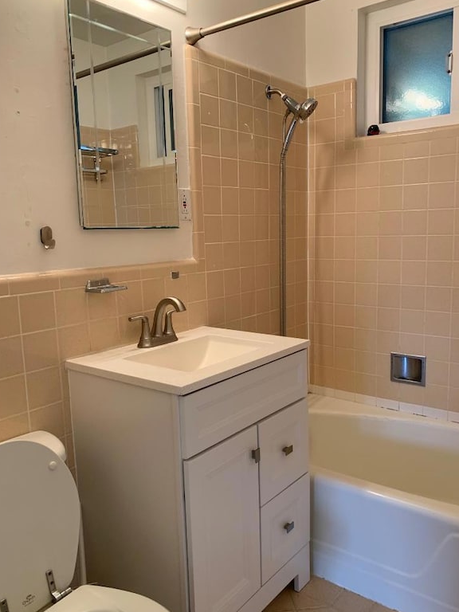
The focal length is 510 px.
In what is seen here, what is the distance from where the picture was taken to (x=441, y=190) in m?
2.17

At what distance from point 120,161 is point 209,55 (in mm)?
632

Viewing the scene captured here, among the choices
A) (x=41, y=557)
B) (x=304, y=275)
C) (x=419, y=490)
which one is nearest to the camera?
(x=41, y=557)

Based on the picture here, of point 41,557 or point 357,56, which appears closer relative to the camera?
point 41,557

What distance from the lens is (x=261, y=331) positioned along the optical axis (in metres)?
2.34

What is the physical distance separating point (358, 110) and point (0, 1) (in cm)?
164

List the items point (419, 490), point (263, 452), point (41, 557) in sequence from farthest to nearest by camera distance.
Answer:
point (419, 490)
point (263, 452)
point (41, 557)

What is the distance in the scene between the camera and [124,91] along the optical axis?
167 cm

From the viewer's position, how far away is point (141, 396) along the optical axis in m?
1.35

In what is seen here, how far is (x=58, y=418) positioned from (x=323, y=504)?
3.28ft

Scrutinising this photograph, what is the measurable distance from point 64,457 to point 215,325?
904mm

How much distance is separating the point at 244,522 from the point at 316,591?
22.2 inches

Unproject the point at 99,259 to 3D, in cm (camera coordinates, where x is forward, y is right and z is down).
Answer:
(162, -42, -15)

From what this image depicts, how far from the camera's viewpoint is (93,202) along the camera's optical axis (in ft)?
5.19

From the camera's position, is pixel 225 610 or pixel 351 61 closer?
pixel 225 610

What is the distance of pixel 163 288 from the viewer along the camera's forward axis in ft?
6.02

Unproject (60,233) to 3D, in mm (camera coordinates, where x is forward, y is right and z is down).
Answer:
(1507, -499, -213)

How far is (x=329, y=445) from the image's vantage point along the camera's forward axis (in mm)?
2380

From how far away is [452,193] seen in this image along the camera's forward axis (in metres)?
2.15

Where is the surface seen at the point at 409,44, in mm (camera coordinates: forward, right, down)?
(2343, 835, -1215)

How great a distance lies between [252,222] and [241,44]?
740 mm

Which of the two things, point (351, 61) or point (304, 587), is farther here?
point (351, 61)

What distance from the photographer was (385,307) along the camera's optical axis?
2398mm
